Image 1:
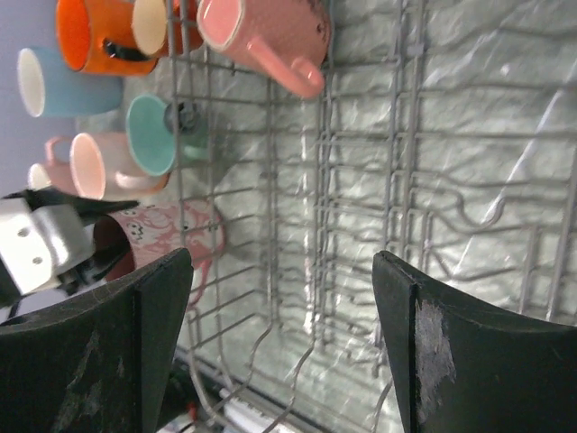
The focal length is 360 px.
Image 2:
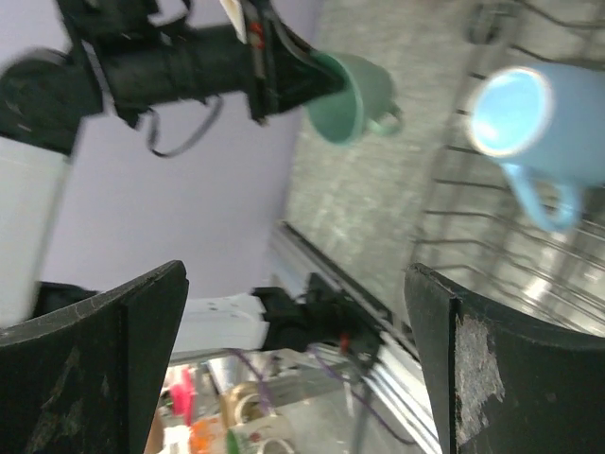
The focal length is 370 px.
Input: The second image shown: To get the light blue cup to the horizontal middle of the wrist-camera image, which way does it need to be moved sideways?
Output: left
